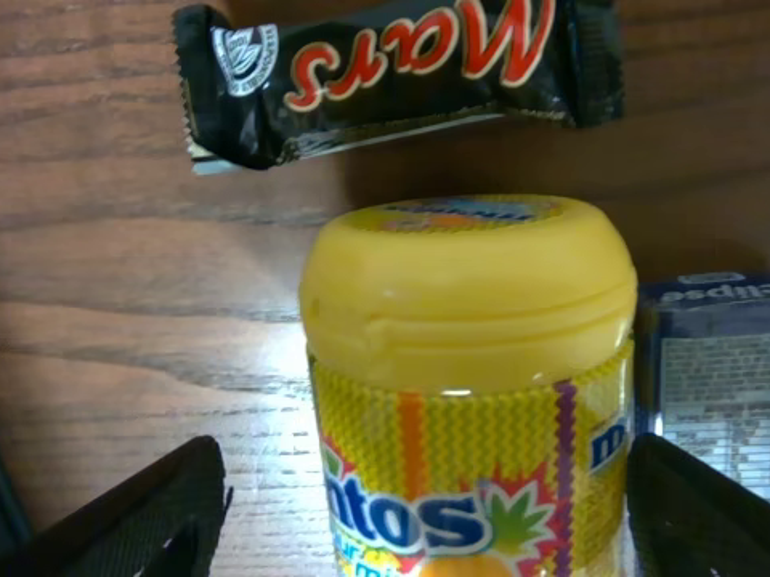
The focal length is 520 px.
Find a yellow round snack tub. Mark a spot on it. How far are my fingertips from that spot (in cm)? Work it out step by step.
Where the fingertips would meet: at (416, 477), depth ≈ 9.5 cm
Yellow round snack tub: at (470, 289), depth ≈ 6.8 cm
Forward = object depth - fingertip depth = 6.8 - 9.5 = -2.7 cm
Right of the fingertips ≈ 0.7 cm
Down from the fingertips ≈ -3.4 cm
Straight-line distance = √(forward² + right² + down²) = √((-2.7)² + 0.7² + (-3.4)²) = 4.4 cm
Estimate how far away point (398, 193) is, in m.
0.119
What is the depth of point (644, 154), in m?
0.113
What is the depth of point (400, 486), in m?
0.074
